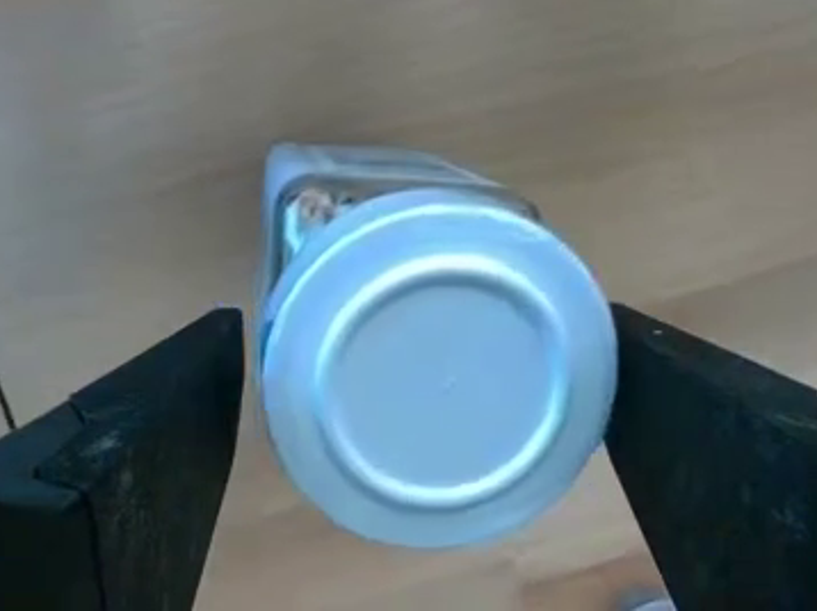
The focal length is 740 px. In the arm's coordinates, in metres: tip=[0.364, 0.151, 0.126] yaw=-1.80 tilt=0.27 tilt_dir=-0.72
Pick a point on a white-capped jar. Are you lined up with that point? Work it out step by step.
White-capped jar: pixel (437, 368)
Spot straight below the gripper: (406, 335)
Offset right in the picture ≈ -0.001 m
Offset up in the picture ≈ 0.003 m
Picture right, in the arm's axes = (cos(yaw), sin(yaw)) = (cos(-1.80), sin(-1.80)) = (-0.227, -0.974)
Picture up, in the arm's axes = (-sin(yaw), cos(yaw)) = (0.974, -0.227)
Move = offset right × picture right + offset up × picture up = -0.001 × (-0.227, -0.974) + 0.003 × (0.974, -0.227) = (0.003, 0.000) m
Target = tip + move = (0.364, 0.151) + (0.003, 0.000) = (0.367, 0.151) m
Distance to move = √(0.003² + 0.000²) = 0.003 m
Lined up (within 0.02 m)? 0.003 < 0.02, so yes
